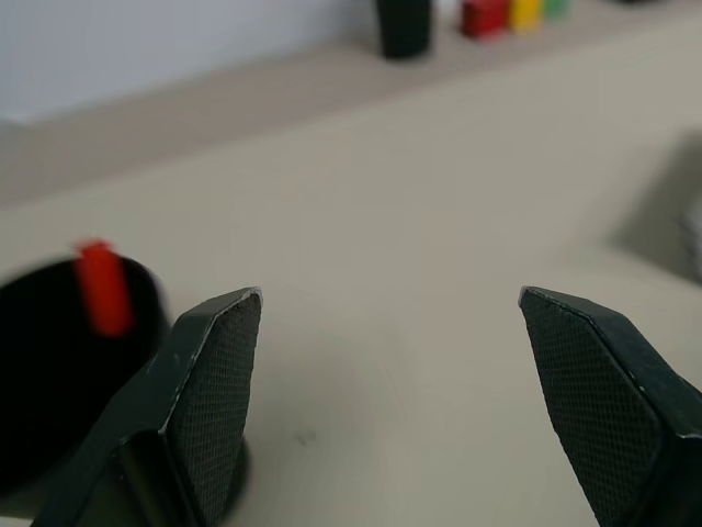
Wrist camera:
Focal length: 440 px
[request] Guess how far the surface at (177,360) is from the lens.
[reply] The camera is 6.7 centimetres from the surface at (177,360).
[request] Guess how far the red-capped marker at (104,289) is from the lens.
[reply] The camera is 14.0 centimetres from the red-capped marker at (104,289).
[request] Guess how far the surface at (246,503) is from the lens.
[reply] The camera is 18.9 centimetres from the surface at (246,503).
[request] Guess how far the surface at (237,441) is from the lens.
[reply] The camera is 8.3 centimetres from the surface at (237,441).
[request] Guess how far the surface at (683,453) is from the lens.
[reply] The camera is 5.6 centimetres from the surface at (683,453).
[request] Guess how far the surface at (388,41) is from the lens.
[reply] The camera is 46.3 centimetres from the surface at (388,41).
